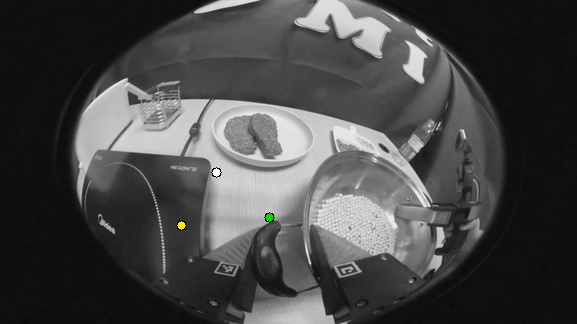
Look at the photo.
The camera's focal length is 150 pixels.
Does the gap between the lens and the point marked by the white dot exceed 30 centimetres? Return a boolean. False
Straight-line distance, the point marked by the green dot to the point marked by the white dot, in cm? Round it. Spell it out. Eleven centimetres.
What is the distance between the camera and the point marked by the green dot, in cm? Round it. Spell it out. Eighteen centimetres.
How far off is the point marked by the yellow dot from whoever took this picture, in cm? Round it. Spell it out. Nine centimetres.
